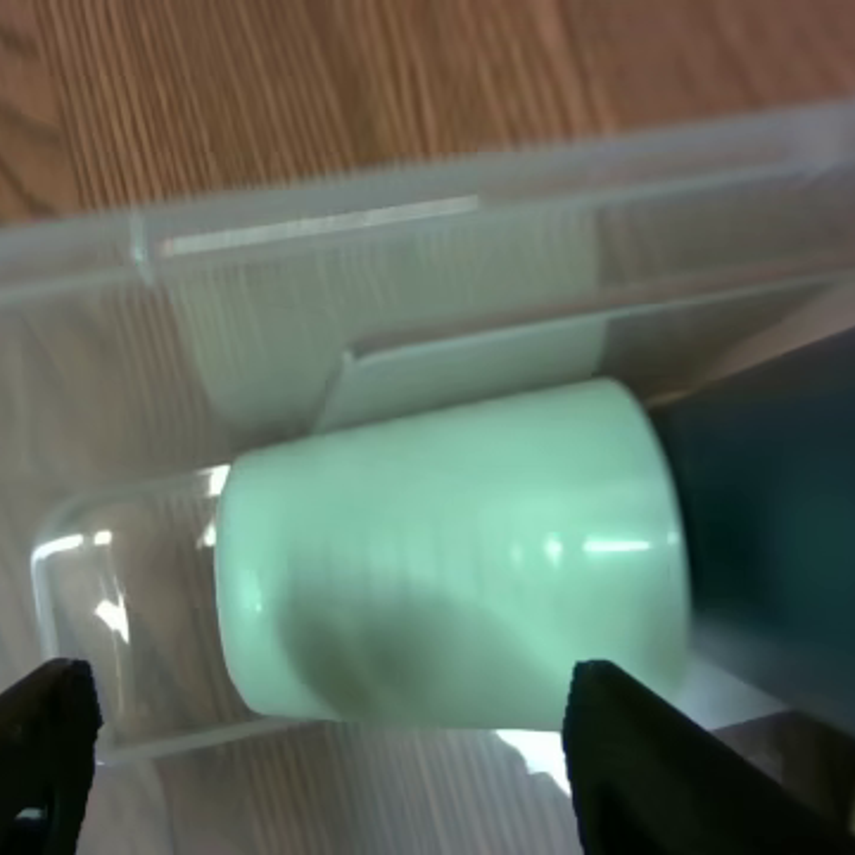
### Determine the displacement, expressed in the gripper frame, that brings the fingertips to the container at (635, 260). In millimeters, please. Positive means right and up and forward.
[45, 47, 37]

